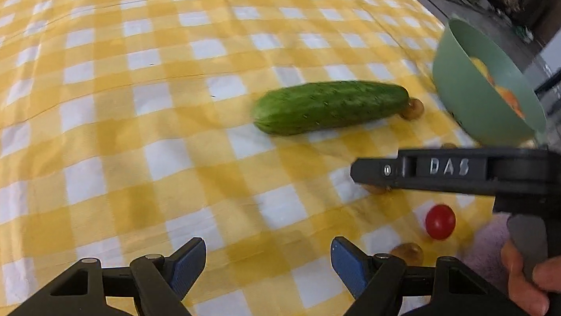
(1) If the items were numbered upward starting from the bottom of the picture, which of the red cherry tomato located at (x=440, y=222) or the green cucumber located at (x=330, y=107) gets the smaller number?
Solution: The red cherry tomato
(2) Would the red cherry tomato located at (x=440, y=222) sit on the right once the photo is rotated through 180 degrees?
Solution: No
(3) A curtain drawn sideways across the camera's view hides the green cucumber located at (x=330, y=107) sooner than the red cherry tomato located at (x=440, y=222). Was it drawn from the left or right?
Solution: Left
